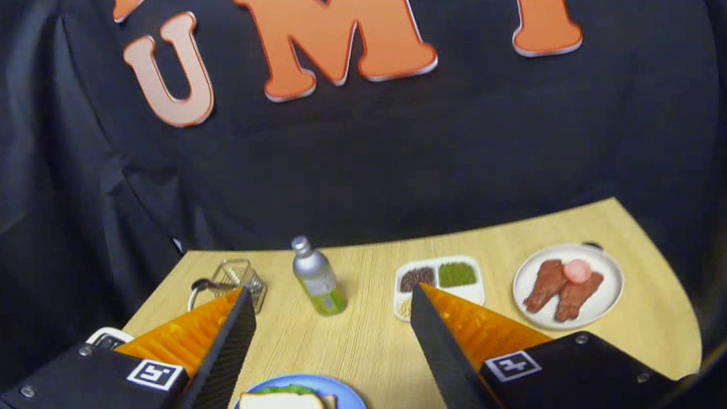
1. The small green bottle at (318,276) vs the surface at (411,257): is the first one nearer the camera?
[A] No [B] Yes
B
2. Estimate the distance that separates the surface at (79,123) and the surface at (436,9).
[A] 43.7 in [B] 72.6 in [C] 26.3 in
A
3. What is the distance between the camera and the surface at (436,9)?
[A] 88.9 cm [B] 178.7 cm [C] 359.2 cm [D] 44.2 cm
D
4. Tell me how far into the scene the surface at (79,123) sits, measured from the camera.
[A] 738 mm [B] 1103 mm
A
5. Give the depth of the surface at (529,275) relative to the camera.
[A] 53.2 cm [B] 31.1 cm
A
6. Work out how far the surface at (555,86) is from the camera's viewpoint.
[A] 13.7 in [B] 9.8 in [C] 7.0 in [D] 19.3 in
D
